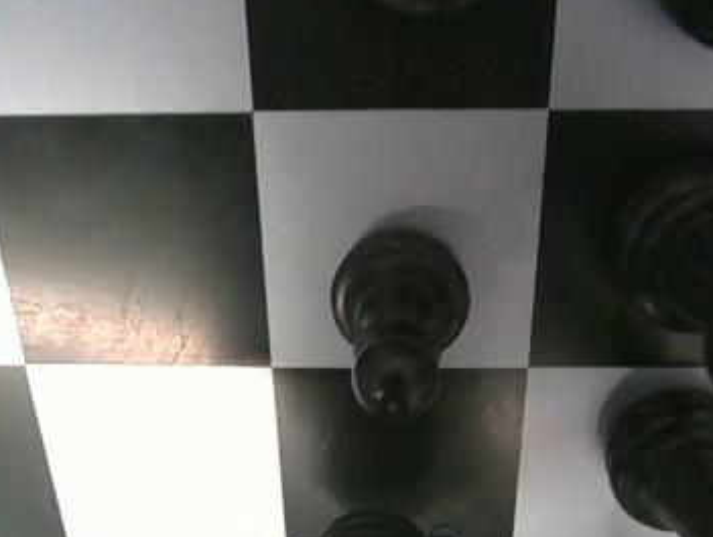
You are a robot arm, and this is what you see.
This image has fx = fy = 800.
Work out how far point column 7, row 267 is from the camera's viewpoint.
3.8 inches.
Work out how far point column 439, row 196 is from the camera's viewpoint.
3.5 inches.
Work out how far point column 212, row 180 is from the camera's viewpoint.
3.5 inches.
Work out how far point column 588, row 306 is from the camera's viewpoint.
3.7 inches.
